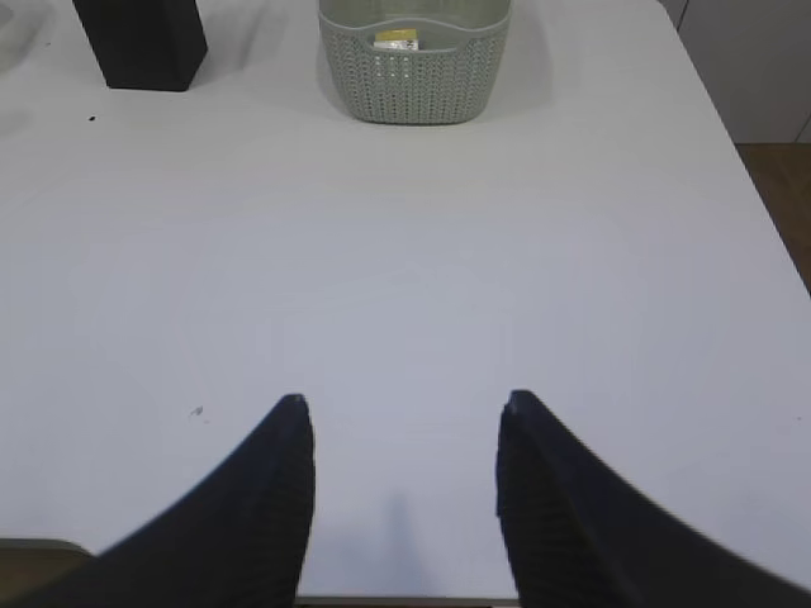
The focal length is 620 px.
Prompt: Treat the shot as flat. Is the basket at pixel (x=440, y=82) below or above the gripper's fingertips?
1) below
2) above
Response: 2

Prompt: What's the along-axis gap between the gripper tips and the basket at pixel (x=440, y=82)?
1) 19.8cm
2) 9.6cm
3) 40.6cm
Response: 3

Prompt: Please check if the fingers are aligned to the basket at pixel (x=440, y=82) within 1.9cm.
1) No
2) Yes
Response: 1

